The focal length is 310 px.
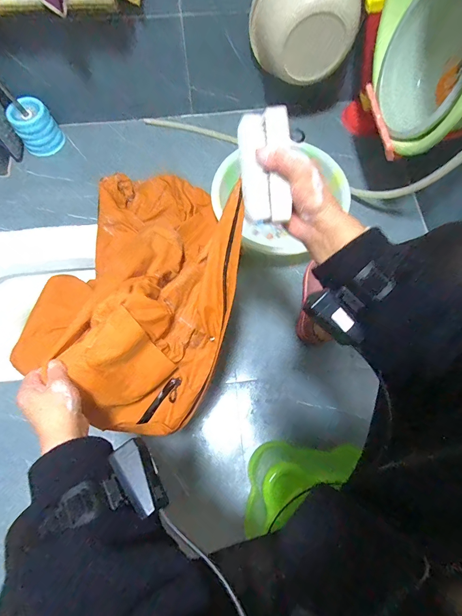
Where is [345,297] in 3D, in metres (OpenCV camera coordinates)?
(0.121, -0.011, 0.331)

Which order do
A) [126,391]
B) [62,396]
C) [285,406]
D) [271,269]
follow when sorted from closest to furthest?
[62,396], [126,391], [285,406], [271,269]

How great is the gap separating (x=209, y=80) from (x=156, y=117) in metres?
0.216

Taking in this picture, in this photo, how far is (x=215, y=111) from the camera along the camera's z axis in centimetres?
100.2

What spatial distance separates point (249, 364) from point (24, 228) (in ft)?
2.559

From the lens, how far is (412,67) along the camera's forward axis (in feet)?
2.266

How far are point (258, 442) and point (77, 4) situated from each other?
1.071m

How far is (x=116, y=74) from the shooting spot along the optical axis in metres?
0.908

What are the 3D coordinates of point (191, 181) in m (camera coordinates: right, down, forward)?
(-0.128, -0.410, 0.999)

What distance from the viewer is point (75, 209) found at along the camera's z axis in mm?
941

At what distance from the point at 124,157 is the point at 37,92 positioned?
10.93 inches

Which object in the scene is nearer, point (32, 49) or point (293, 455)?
point (293, 455)

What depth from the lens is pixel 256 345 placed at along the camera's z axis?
0.782 m

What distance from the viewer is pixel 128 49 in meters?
0.855

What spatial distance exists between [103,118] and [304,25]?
649 mm

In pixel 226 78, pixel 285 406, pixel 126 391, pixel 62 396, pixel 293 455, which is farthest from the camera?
pixel 226 78

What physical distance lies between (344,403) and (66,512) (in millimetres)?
628

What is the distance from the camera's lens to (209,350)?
496 mm

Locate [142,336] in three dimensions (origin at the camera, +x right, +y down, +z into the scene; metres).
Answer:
(-0.130, 0.042, 0.456)

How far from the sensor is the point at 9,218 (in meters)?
0.921

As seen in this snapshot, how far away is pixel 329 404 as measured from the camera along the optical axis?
2.451 ft

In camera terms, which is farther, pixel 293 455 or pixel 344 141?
pixel 344 141

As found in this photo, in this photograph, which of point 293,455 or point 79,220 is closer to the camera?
point 293,455
